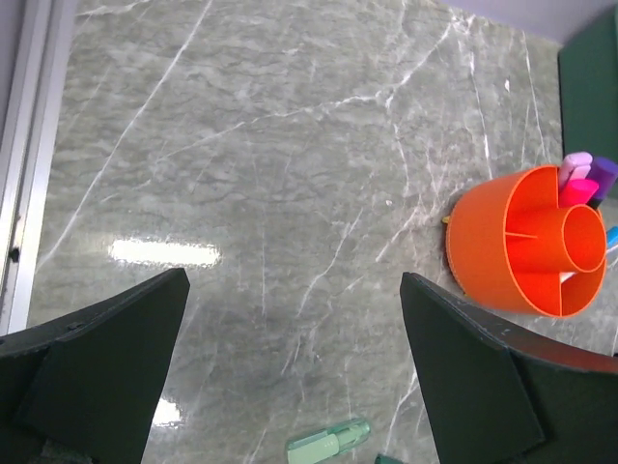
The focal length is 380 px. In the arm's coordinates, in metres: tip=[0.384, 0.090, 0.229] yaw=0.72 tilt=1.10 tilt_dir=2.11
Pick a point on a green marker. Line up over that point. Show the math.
Green marker: at (324, 444)
Where the gripper would land: (228, 293)
Offset right in the image ≈ 0.093 m
Offset up in the image ≈ -0.137 m
Image right, in the arm's axes = (cos(yaw), sin(yaw)) = (cos(0.72), sin(0.72)) = (0.752, 0.659)
Image up, in the arm's axes = (-sin(yaw), cos(yaw)) = (-0.659, 0.752)
Move = offset right * image right + offset up * image up = 0.093 * (0.752, 0.659) + (-0.137) * (-0.659, 0.752) = (0.160, -0.042) m
Target = tip + move = (0.384, 0.090) + (0.160, -0.042) = (0.544, 0.048) m
Distance to move = sqrt(0.160^2 + (-0.042)^2) = 0.165 m
Lined up to begin with (within 0.02 m)? 0.165 >= 0.02, so no
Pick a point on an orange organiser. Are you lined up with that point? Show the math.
Orange organiser: at (500, 242)
Where the gripper would land: (228, 293)
Offset right in the image ≈ 0.227 m
Offset up in the image ≈ 0.047 m
Image right, in the arm's axes = (cos(yaw), sin(yaw)) = (cos(0.72), sin(0.72)) = (0.752, 0.659)
Image up, in the arm's axes = (-sin(yaw), cos(yaw)) = (-0.659, 0.752)
Move = offset right * image right + offset up * image up = 0.227 * (0.752, 0.659) + 0.047 * (-0.659, 0.752) = (0.140, 0.185) m
Target = tip + move = (0.384, 0.090) + (0.140, 0.185) = (0.524, 0.275) m
Distance to move = sqrt(0.140^2 + 0.185^2) = 0.232 m
Lined up (within 0.02 m)? 0.232 >= 0.02, so no
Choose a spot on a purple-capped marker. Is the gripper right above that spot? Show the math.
Purple-capped marker: at (603, 169)
Where the gripper would land: (228, 293)
Offset right in the image ≈ 0.323 m
Offset up in the image ≈ 0.115 m
Image right, in the arm's axes = (cos(yaw), sin(yaw)) = (cos(0.72), sin(0.72)) = (0.752, 0.659)
Image up, in the arm's axes = (-sin(yaw), cos(yaw)) = (-0.659, 0.752)
Move = offset right * image right + offset up * image up = 0.323 * (0.752, 0.659) + 0.115 * (-0.659, 0.752) = (0.167, 0.299) m
Target = tip + move = (0.384, 0.090) + (0.167, 0.299) = (0.551, 0.389) m
Distance to move = sqrt(0.167^2 + 0.299^2) = 0.342 m
Lined up (within 0.02 m)? 0.342 >= 0.02, so no
